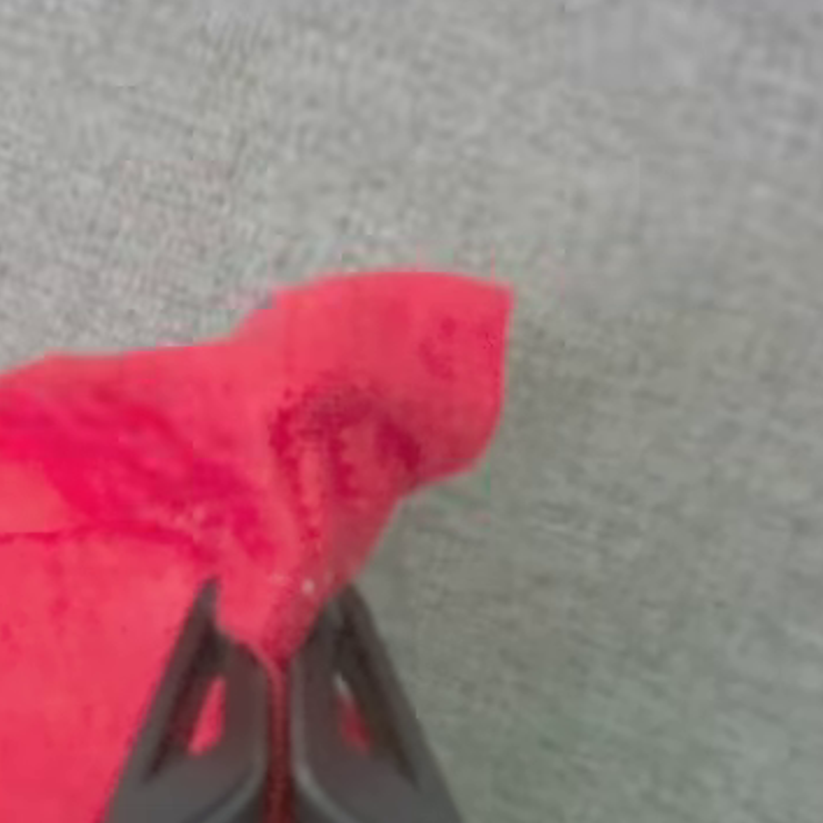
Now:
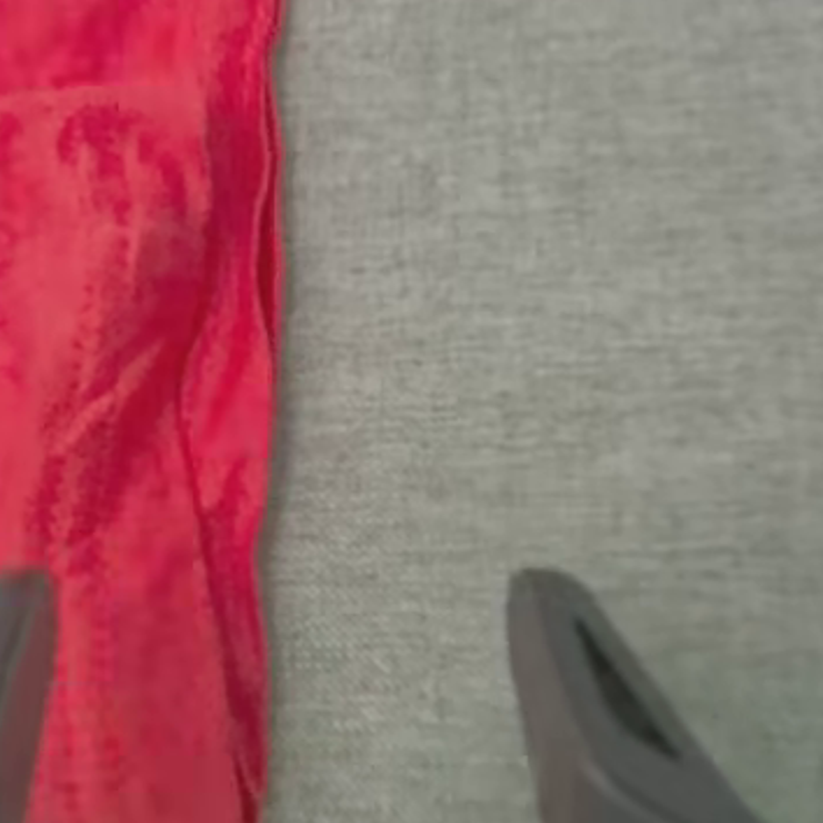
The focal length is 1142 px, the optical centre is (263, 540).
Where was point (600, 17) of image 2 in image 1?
out of view
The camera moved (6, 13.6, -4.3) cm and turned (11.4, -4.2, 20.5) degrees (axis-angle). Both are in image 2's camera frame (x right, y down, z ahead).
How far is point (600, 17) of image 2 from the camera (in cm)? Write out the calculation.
Match in image 1: out of view, so can't triangulate
Depth ≈ 15.1 cm
